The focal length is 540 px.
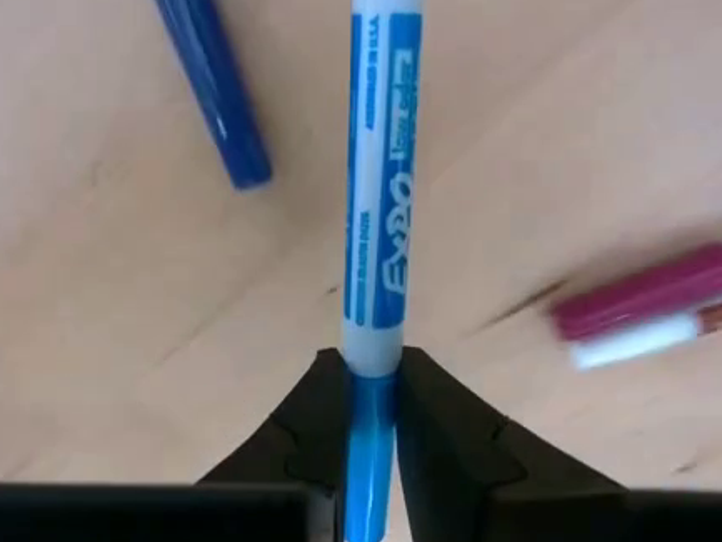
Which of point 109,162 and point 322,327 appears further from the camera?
point 322,327

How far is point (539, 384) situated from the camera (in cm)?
16.6

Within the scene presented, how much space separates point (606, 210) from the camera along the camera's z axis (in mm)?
146

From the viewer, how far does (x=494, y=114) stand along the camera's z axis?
0.13 m

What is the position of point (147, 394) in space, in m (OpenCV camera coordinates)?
(-0.060, 0.035, 0.145)

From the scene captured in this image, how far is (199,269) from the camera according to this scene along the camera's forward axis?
0.13 meters

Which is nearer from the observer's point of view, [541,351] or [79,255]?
[79,255]

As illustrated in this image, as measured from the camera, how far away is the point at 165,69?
114 millimetres

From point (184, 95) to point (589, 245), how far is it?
0.359 feet

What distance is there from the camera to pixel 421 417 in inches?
3.01

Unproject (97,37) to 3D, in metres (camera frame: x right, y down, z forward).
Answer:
(-0.056, -0.050, 0.109)

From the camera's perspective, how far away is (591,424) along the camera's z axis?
6.91 inches

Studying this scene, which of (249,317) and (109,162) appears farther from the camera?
(249,317)

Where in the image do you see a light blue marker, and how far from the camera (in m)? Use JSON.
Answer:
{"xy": [384, 190], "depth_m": 0.086}

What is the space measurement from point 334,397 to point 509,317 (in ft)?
0.29

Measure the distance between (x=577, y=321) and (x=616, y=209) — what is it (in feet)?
0.10

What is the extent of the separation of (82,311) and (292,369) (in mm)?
58

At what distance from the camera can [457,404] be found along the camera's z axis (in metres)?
0.08
